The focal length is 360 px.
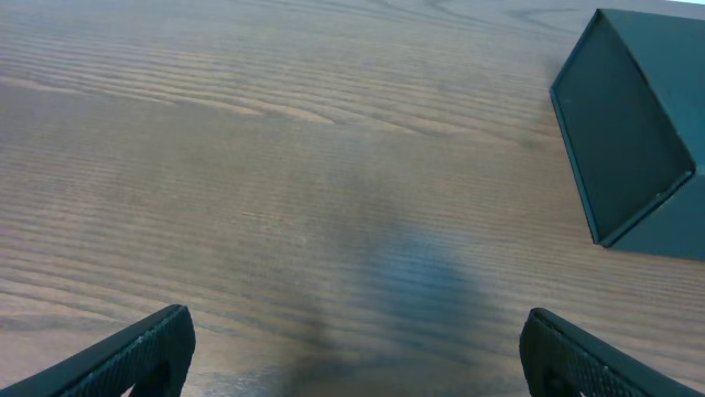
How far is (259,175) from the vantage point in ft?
0.872

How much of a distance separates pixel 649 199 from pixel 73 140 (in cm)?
39.9

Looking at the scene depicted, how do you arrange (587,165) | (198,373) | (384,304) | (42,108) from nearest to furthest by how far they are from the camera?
(198,373)
(384,304)
(587,165)
(42,108)

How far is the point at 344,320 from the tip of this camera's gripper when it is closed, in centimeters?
11.6

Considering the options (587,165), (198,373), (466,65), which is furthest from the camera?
(466,65)

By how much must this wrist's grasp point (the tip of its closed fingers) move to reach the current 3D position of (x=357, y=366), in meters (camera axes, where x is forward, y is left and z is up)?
(0.095, -0.002, -0.056)

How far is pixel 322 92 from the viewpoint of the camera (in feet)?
1.083

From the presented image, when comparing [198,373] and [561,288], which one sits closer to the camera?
[198,373]

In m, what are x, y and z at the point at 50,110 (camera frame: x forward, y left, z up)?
(0.293, 0.253, 0.073)

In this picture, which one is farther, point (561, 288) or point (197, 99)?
point (197, 99)

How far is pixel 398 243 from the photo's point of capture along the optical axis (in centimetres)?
23.8

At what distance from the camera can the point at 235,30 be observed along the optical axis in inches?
15.19

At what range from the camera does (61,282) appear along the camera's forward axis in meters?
0.207

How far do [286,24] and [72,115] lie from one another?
22.9cm

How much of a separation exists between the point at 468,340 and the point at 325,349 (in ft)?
0.266

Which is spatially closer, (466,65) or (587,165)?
(587,165)

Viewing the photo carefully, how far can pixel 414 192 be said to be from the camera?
0.266 m

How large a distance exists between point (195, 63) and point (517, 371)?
36.5 cm

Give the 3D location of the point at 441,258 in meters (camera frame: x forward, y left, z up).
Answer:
(0.233, -0.056, -0.039)

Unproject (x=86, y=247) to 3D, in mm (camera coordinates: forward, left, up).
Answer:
(222, 169, -30)

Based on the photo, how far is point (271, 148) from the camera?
28.3 centimetres

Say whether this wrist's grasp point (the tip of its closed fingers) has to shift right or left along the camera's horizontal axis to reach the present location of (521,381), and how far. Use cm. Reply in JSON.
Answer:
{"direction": "right", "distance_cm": 9.0}

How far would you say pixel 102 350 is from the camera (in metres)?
0.067

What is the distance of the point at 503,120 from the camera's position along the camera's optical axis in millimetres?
322

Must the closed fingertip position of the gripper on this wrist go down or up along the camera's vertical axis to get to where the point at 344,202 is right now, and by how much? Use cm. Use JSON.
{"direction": "up", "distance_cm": 3.1}

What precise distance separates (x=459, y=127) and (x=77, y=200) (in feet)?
0.975

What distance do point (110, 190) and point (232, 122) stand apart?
103 mm
